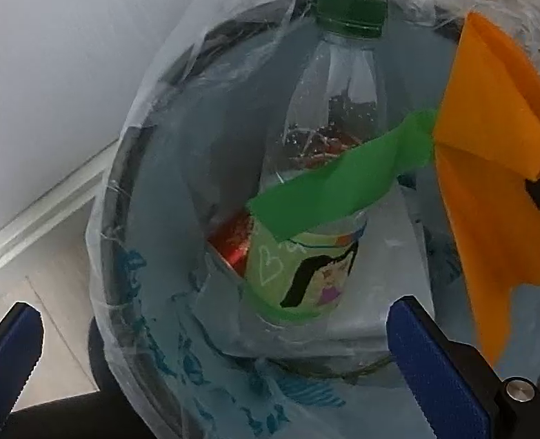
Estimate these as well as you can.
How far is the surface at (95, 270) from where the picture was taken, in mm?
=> 168 mm from the camera.
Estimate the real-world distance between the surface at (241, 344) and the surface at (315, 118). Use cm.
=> Somewhere around 17.2 cm.
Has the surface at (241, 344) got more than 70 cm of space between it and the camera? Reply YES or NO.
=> NO
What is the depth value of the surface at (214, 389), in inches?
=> Approximately 8.1 in.
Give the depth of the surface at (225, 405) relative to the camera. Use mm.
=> It's about 193 mm away.
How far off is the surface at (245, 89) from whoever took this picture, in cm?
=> About 21.6 cm.
